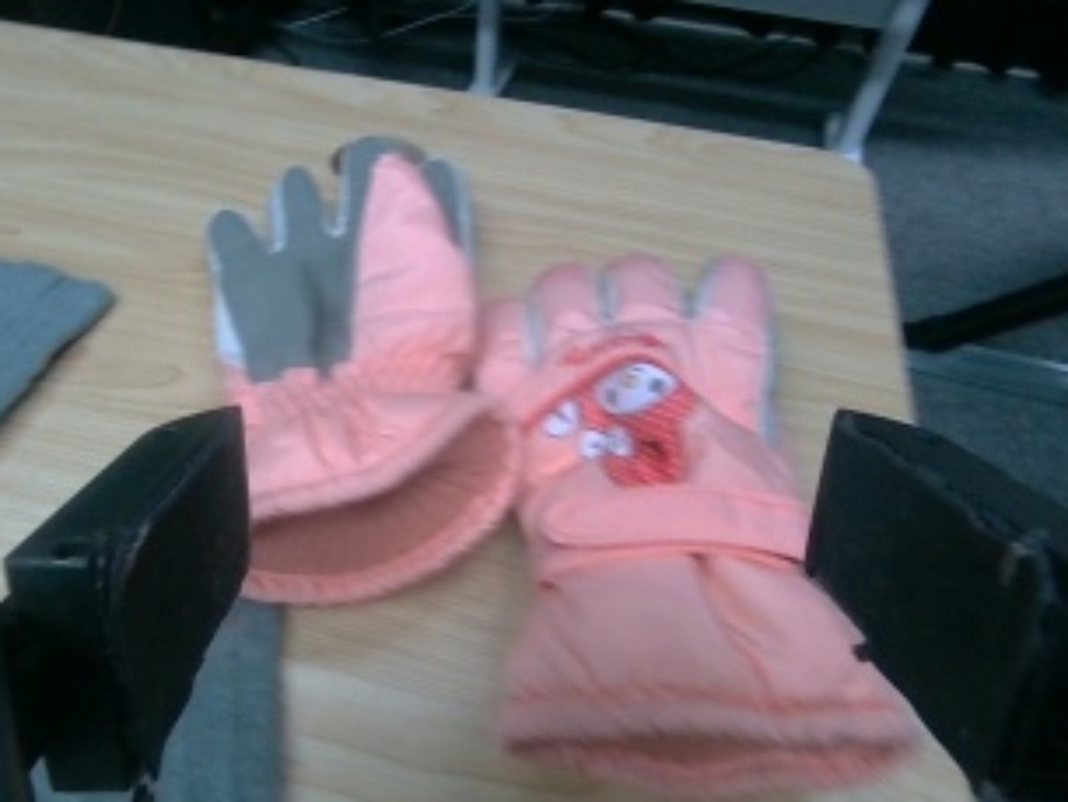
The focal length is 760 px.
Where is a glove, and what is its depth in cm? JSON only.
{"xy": [695, 691], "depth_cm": 16.1}
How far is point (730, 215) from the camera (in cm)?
36.8
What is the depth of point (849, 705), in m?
0.158
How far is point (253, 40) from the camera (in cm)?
170.9
